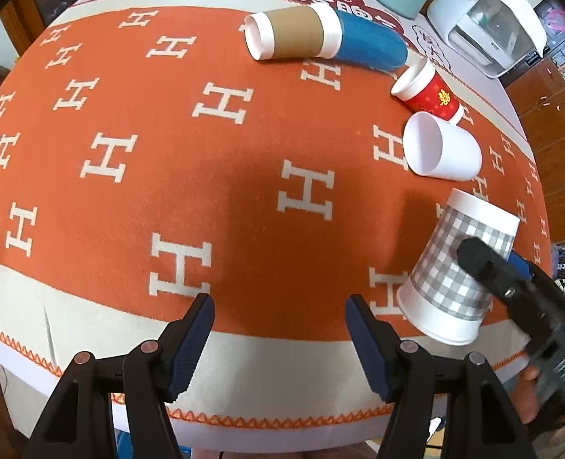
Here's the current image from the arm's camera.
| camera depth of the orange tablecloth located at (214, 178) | 194 millimeters. |
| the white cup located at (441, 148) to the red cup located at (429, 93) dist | 85 millimeters. |
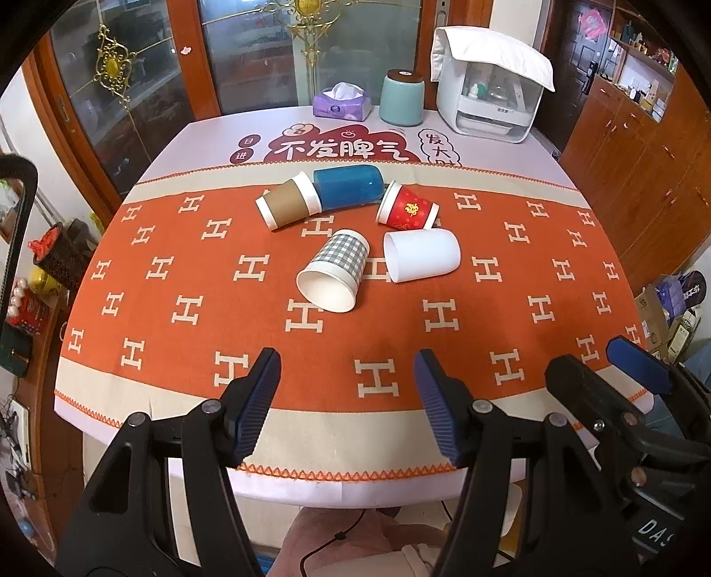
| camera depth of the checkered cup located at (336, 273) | 305 millimeters. |
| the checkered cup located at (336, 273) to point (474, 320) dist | 204 millimeters. |
